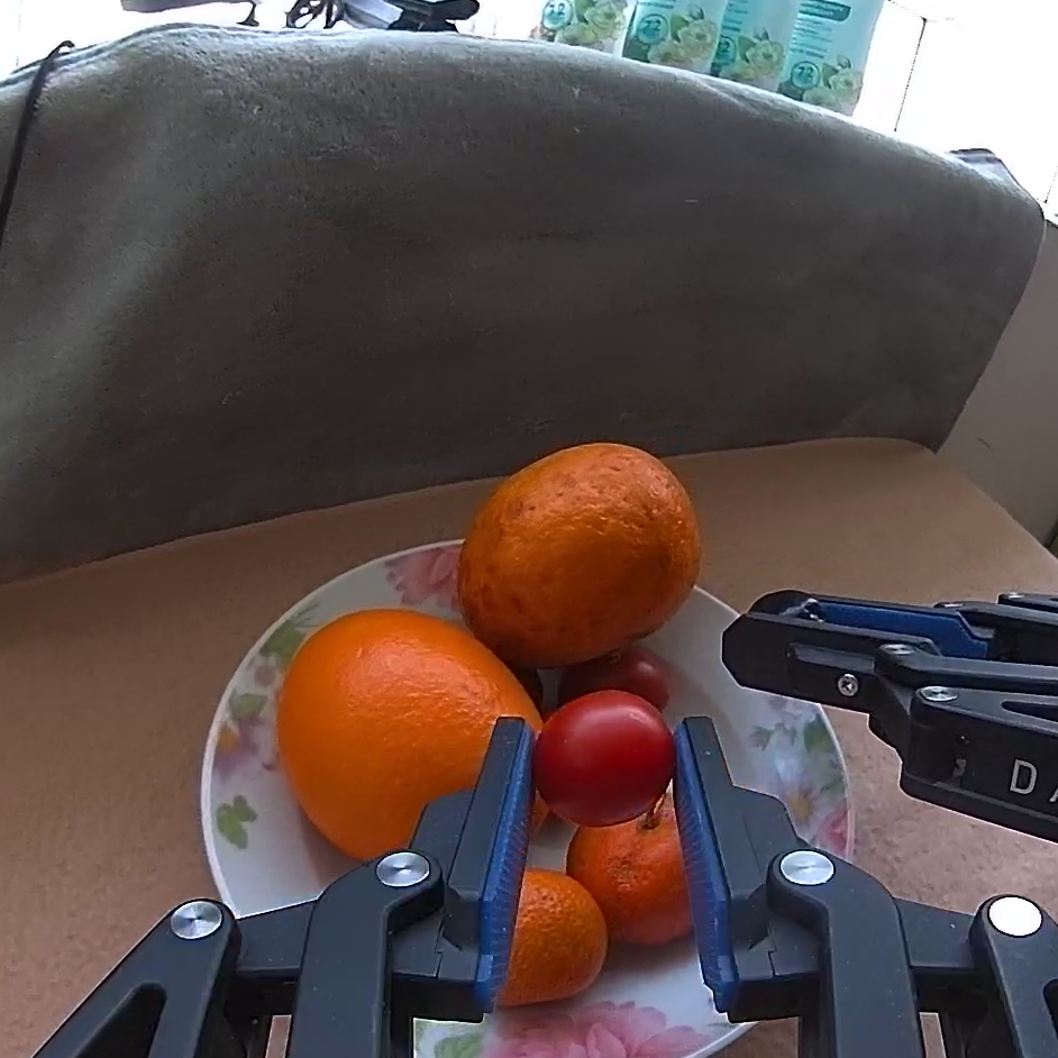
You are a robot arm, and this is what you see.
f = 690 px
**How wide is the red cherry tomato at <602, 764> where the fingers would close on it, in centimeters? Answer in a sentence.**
Edge to edge, the red cherry tomato at <602, 764> spans 2.3 cm.

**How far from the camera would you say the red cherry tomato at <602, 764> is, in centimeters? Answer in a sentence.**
The camera is separated from the red cherry tomato at <602, 764> by 10.8 cm.

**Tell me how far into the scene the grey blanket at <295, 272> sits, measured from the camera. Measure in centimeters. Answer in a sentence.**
The image puts the grey blanket at a depth of 18.2 cm.

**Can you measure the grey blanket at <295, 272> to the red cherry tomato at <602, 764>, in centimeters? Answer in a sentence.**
distance from the grey blanket at <295, 272> to the red cherry tomato at <602, 764> is roughly 16.9 cm

